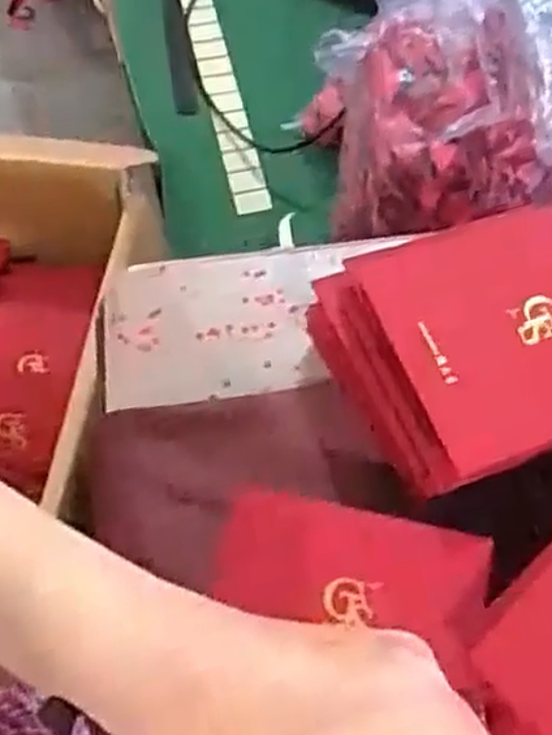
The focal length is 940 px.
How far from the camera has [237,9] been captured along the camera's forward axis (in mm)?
1254

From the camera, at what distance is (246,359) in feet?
2.104

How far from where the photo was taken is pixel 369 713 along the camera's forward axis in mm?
260

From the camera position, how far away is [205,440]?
0.615m

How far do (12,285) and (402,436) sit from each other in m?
0.511

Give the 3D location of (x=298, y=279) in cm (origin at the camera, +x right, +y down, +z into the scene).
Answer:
(1.6, -6.3, 66.4)

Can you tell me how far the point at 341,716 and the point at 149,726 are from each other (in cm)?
5.1

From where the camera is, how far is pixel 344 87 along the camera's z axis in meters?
1.003

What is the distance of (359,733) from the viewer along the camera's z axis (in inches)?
10.23

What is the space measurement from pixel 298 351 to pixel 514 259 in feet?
0.529

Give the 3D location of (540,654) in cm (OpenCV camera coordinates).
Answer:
(12.9, 13.9, 47.0)

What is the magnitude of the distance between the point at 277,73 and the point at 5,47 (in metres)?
0.777

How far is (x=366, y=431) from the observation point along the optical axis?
1.910 ft

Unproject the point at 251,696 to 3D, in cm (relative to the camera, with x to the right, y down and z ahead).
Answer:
(-0.6, 8.6, 26.1)

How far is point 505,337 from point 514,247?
6.3 centimetres

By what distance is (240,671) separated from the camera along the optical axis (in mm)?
264

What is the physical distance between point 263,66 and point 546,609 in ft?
3.289

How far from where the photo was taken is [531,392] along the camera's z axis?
0.525 m
